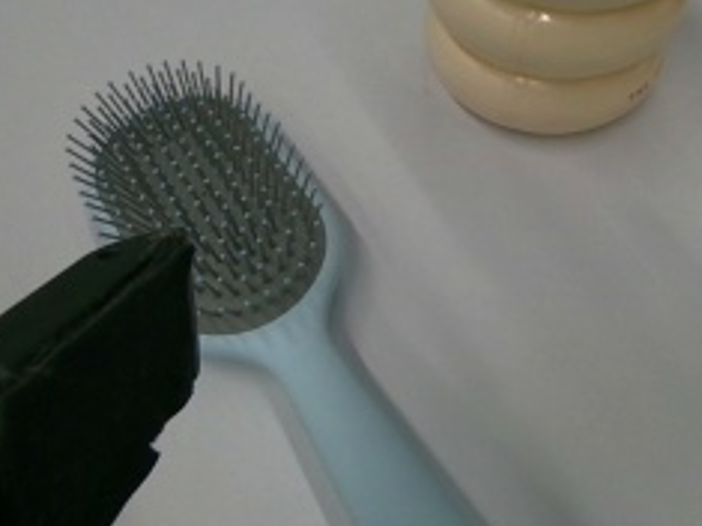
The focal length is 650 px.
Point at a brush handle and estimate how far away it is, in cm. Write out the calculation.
Position in the image: (410, 512)
Edges: (332, 477), (402, 421)
Apparent size = √((402 - 332)² + (477 - 421)²) = 90 px
Real size ≈ 2.7 cm
Distance = focal length × real size / apparent size = 650 × 2.7 / 90 = 19.5 cm
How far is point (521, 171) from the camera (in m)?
0.263
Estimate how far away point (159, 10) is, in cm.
31.2
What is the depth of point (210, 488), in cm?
19.8
